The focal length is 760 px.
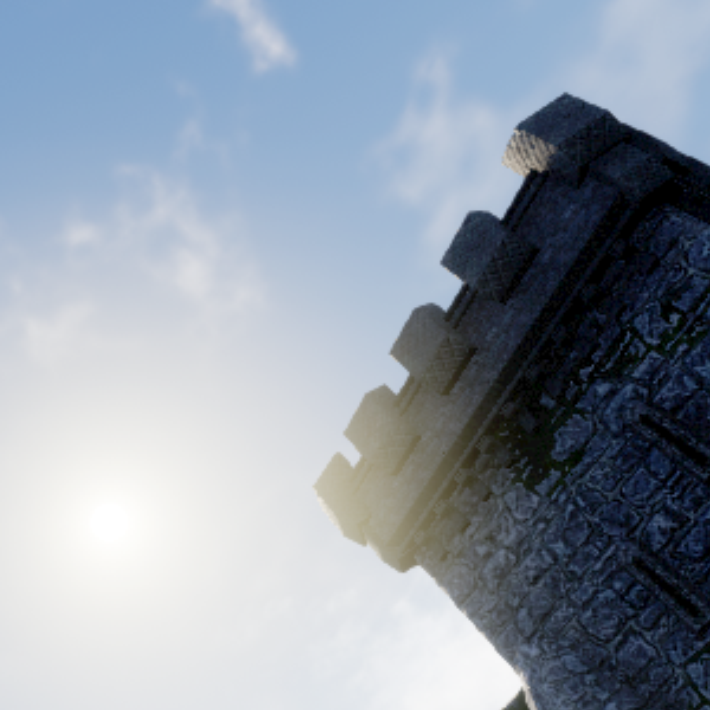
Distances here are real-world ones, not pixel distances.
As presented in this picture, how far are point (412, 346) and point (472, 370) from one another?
1.54 meters

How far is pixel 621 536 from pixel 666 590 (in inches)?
51.9

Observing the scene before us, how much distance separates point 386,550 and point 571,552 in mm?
4716

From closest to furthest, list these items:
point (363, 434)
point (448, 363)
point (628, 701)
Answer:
point (628, 701) < point (448, 363) < point (363, 434)

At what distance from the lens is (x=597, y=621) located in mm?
16502

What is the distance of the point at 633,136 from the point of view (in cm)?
1905

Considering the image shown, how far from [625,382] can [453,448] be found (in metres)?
4.06

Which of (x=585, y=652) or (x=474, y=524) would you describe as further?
(x=474, y=524)

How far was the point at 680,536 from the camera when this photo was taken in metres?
15.7

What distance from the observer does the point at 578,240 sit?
17157 mm

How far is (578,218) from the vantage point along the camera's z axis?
17.2 meters

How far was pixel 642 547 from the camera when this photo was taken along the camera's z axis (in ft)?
52.5

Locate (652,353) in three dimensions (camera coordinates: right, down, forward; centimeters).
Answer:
(566, 15, 1641)

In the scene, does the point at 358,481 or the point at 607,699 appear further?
the point at 358,481

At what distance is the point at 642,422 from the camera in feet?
53.4

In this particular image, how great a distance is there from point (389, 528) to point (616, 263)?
8156mm

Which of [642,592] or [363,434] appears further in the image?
[363,434]

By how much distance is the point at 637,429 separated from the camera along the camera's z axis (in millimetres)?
16315

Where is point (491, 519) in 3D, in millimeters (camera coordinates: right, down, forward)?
(3054, 4022, 18418)

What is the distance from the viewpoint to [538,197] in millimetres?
17866

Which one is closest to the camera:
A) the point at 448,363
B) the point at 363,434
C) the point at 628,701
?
the point at 628,701

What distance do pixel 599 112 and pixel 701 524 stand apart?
8537 millimetres

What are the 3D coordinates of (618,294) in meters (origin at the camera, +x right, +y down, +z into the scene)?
(5.17, -1.06, 16.99)
